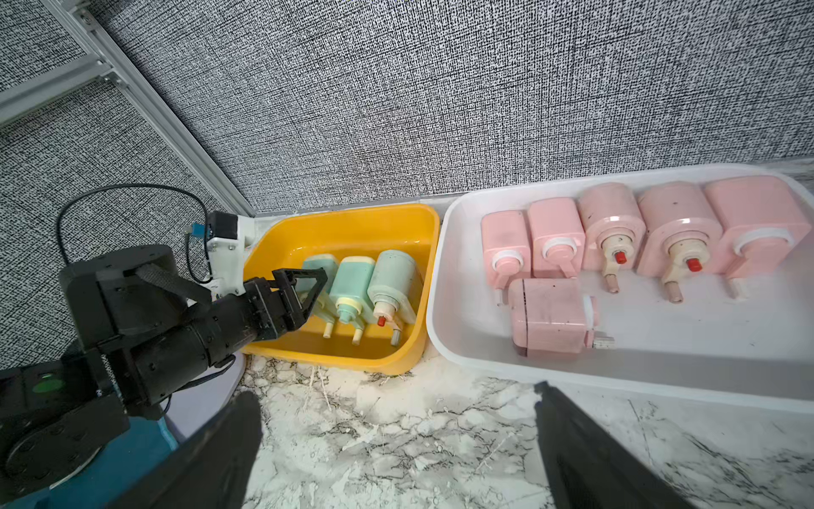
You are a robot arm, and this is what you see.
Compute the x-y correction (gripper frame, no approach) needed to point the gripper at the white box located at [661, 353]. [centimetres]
You'd move 26.8 centimetres to the right and 13.1 centimetres down.
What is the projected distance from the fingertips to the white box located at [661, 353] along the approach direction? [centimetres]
Still 15.4 centimetres.
